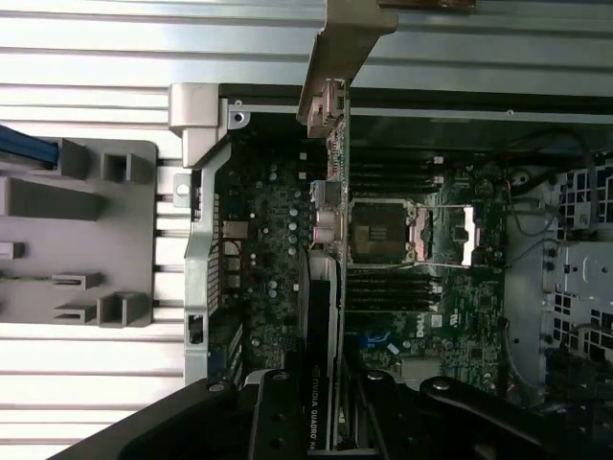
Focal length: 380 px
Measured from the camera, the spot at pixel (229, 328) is 13.3 inches away.
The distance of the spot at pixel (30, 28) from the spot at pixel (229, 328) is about 15.8 inches.
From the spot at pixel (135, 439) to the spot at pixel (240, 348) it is 12.7 inches.
